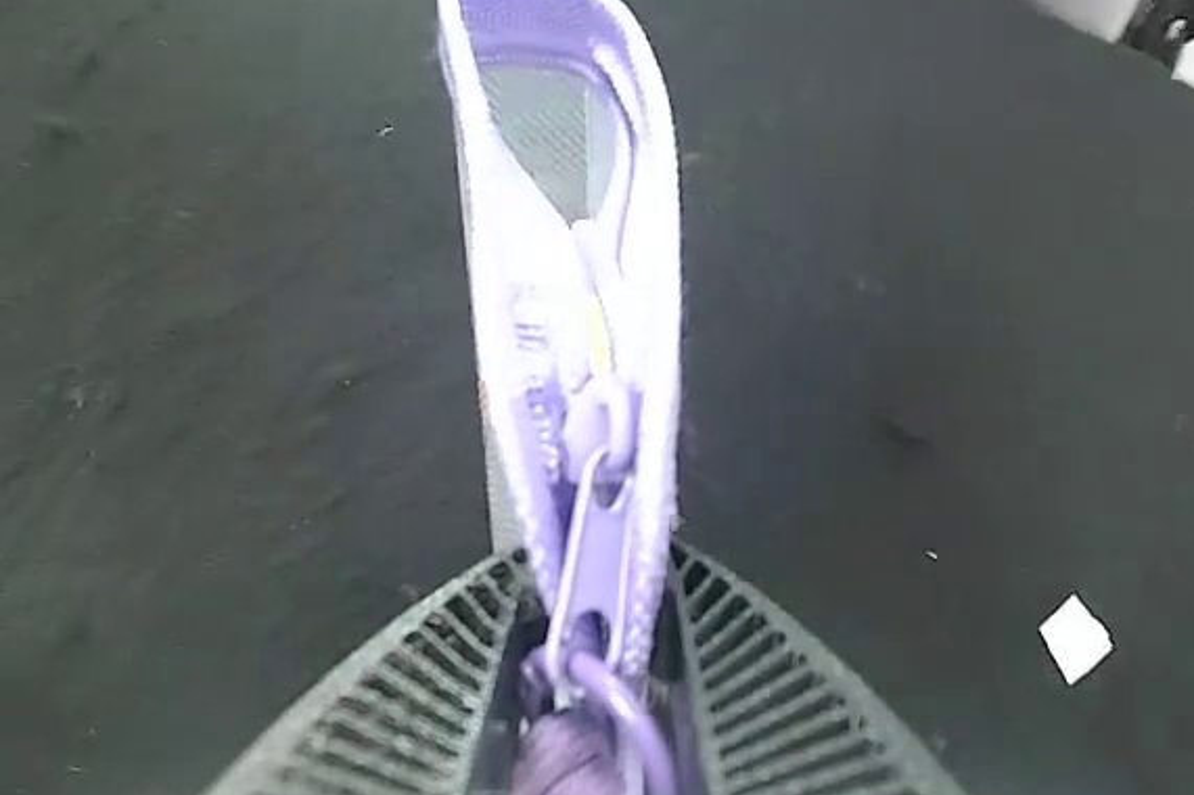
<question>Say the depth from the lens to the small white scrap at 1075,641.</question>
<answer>Close to 34.6 cm.</answer>
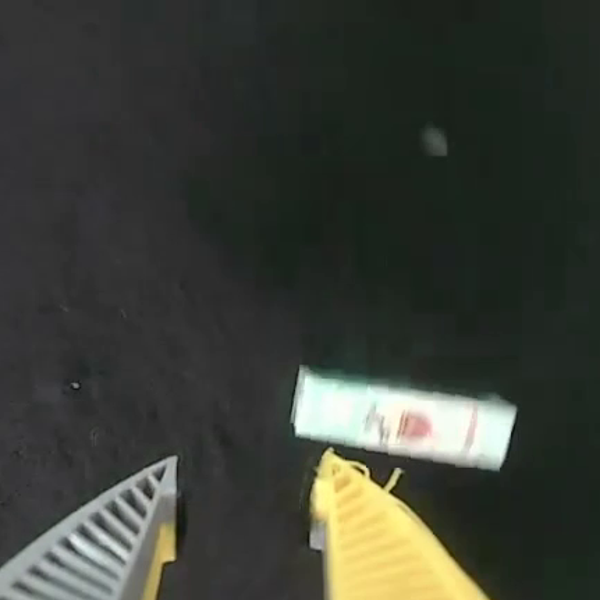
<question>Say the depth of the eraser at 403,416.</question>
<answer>Close to 20.0 cm.</answer>
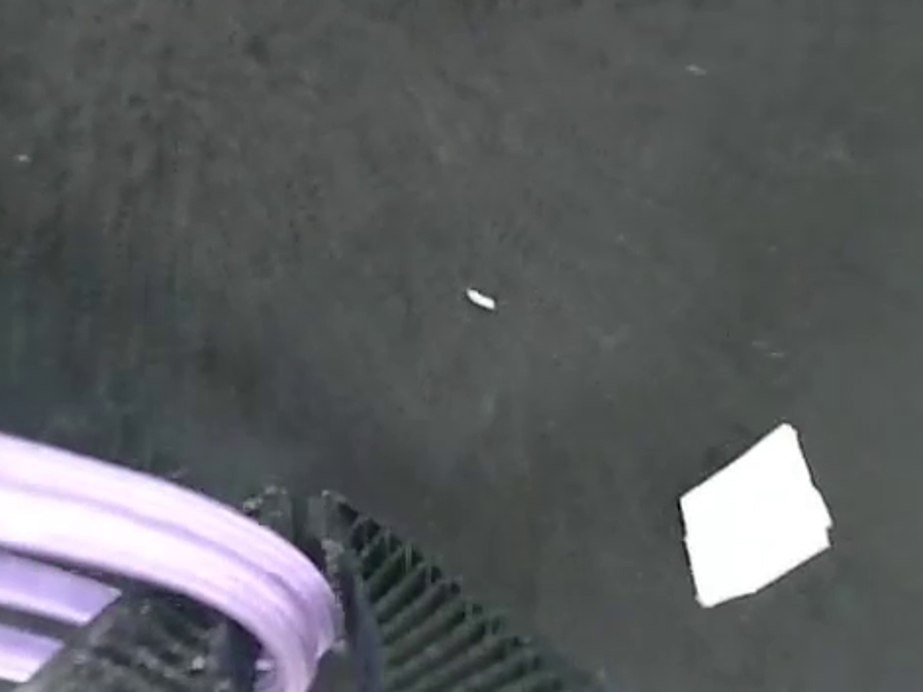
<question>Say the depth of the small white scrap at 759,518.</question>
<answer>Close to 14.5 cm.</answer>
